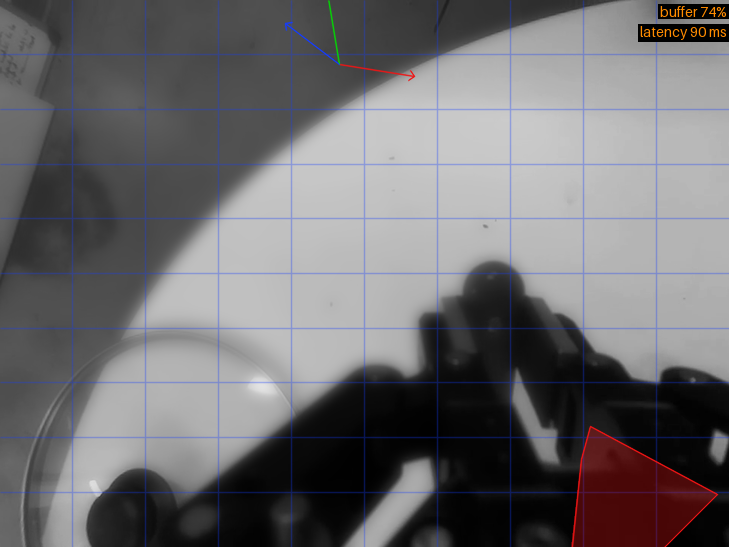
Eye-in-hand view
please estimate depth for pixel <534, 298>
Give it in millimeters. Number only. 164
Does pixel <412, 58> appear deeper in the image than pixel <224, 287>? Yes
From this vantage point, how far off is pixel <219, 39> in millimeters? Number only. 1352
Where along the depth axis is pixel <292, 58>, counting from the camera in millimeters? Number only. 1280
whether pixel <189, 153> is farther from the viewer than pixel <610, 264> Yes
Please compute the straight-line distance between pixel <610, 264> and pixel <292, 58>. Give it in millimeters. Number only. 1107
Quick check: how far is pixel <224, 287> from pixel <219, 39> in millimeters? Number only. 1121
